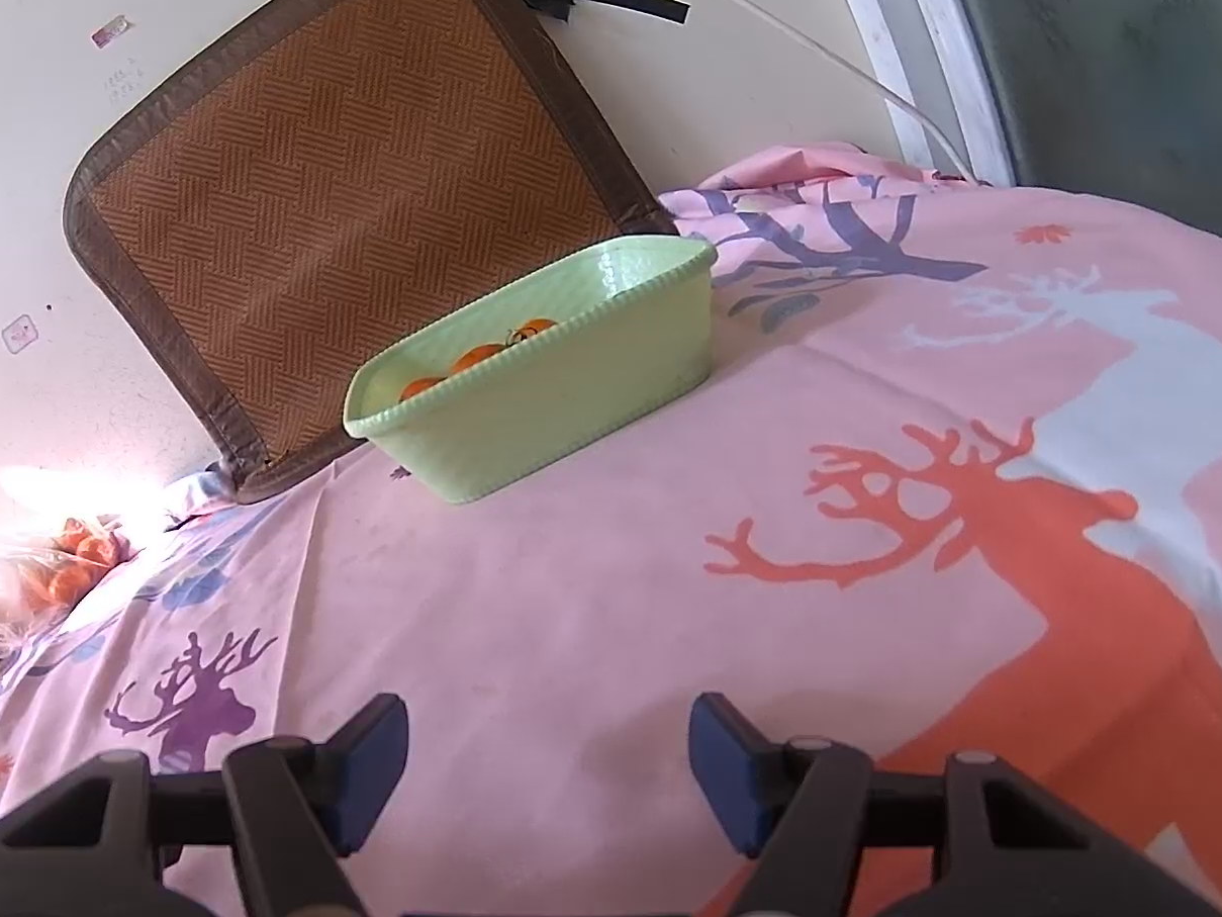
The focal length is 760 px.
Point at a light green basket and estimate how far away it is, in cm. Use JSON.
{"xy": [632, 300], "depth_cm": 27.9}
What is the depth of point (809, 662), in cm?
16.9
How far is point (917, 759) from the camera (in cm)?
13.5
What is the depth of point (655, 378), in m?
0.305
